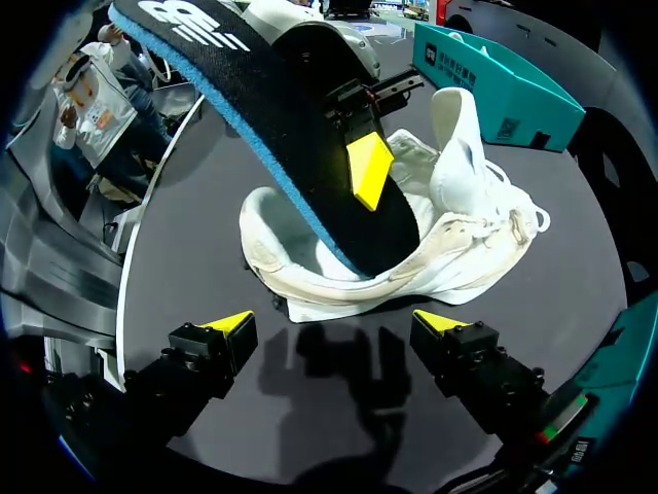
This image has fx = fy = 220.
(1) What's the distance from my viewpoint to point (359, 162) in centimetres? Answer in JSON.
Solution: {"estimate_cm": 11.1}
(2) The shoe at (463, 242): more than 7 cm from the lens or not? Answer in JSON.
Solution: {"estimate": true}
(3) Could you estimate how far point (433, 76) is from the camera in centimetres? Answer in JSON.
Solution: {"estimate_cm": 36.3}
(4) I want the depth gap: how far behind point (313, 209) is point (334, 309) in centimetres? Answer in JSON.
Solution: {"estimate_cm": 9.3}
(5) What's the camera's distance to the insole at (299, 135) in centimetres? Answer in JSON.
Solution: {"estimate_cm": 8.5}
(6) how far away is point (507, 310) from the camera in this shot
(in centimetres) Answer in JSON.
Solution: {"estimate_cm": 16.7}
